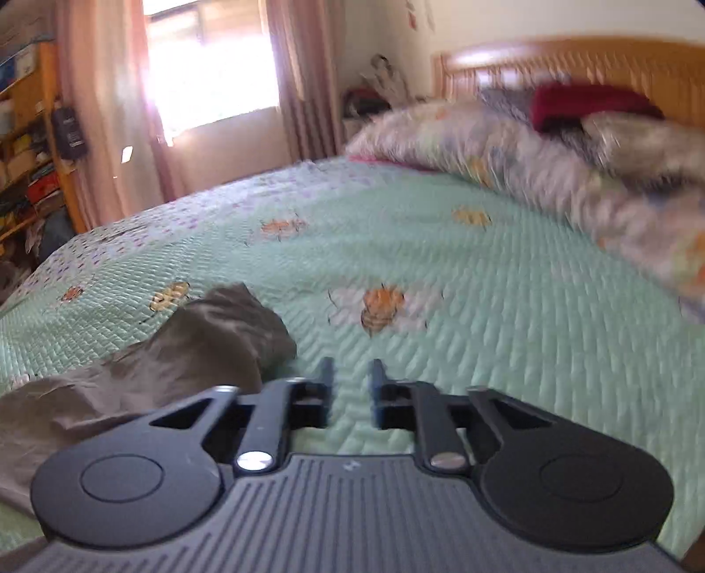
- What is the Euclidean distance between point [502, 288] and point [305, 102] (inches)? Number only.
= 91.4
- Guess how far point [502, 288] is from the lens. [inches] Number only.
= 15.3
- Is the camera more than 10 in away from point [505, 221]? Write 1 for yes and 0 for no.
= 1
- Is point [153, 258] further back in the scene than point [305, 102]? Write 1 for yes and 0 for no.
= 0
- In this picture, how far from the camera is point [575, 301] (inches)? Number only.
= 13.3
